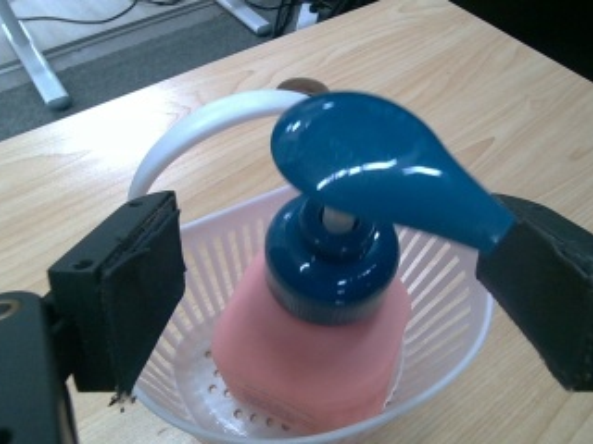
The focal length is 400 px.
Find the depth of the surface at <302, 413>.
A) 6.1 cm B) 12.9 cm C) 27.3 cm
B) 12.9 cm
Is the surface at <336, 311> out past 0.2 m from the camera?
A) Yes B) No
B) No
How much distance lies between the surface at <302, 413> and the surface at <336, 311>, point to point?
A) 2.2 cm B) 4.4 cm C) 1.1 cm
B) 4.4 cm
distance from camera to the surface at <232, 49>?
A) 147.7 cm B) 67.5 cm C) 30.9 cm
A) 147.7 cm
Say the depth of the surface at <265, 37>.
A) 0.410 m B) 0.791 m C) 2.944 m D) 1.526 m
D) 1.526 m
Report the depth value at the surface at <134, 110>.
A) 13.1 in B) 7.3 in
A) 13.1 in
